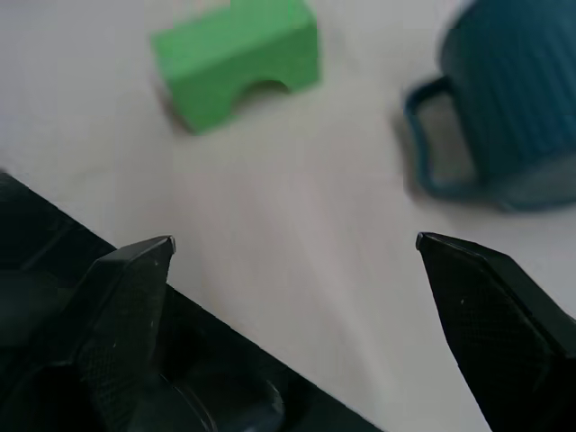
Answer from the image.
What distance separates point <117, 401> from the camera, in cm? Return JSON. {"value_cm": 6.3}
is the camera less than 30 cm away from point <338, 296>
Return JSON. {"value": true}
Point <285, 347> — depth, in cm? Return JSON. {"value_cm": 19.0}
